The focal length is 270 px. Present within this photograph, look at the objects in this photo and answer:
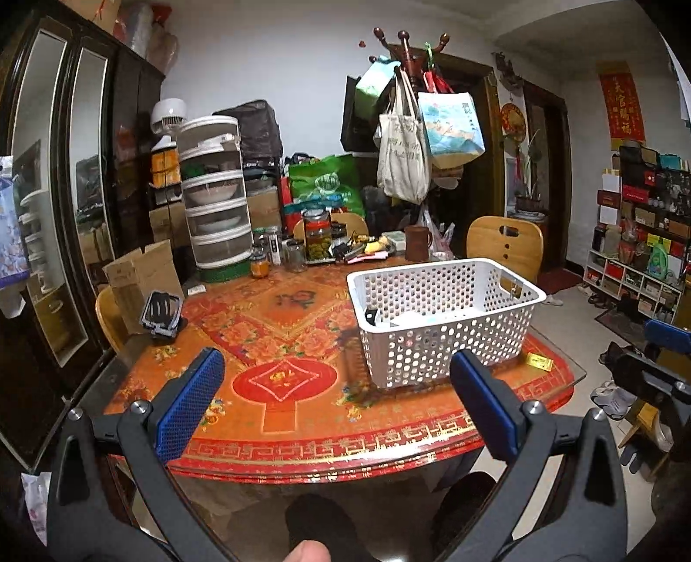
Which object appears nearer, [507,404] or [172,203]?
[507,404]

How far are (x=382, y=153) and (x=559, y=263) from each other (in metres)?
3.151

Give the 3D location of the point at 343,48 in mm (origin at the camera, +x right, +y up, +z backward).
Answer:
(3, 1688, -1409)

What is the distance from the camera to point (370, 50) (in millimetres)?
1447

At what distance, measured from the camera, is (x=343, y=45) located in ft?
4.590

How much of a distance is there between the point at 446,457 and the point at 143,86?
2.018 metres

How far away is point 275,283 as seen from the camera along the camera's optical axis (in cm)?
85.0

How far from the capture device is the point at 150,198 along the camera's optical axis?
3.834 ft

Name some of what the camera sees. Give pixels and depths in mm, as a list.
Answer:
- stacked food cover [214,224]: 861 mm
- small gold box [539,360]: 378 mm
- white perforated basket [445,340]: 339 mm
- black holder [161,312]: 551 mm
- red patterned table [280,380]: 429 mm

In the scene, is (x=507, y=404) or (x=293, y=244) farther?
(x=293, y=244)

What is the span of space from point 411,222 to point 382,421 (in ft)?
3.661

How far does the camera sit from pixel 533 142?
201.1 cm

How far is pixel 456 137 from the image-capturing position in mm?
949

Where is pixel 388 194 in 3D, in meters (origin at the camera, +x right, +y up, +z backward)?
(0.202, 0.404, -1.199)

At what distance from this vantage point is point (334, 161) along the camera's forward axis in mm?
1373

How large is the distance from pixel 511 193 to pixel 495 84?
1.112 metres

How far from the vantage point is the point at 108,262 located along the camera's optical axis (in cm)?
86.7

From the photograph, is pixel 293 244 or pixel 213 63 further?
pixel 213 63
